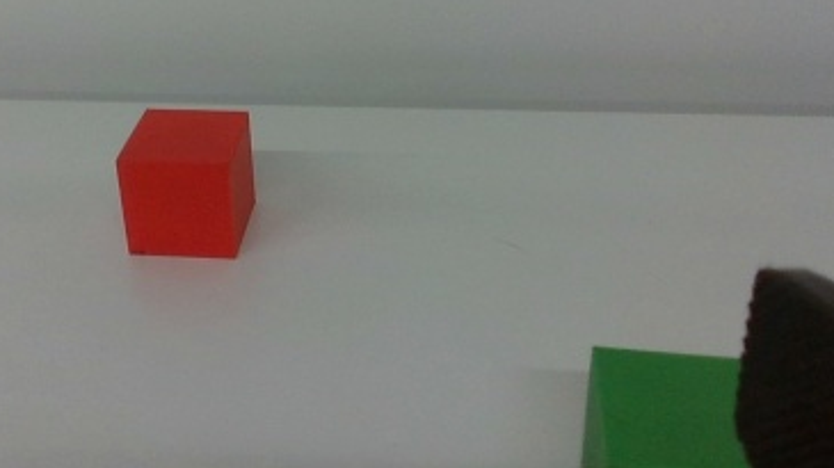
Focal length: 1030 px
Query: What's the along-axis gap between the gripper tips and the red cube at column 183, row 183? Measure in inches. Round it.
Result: 12
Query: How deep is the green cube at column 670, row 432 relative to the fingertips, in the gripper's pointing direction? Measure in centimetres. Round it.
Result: 14
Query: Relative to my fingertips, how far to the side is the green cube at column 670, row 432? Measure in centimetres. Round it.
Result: 9 right
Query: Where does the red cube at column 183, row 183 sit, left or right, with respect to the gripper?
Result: left
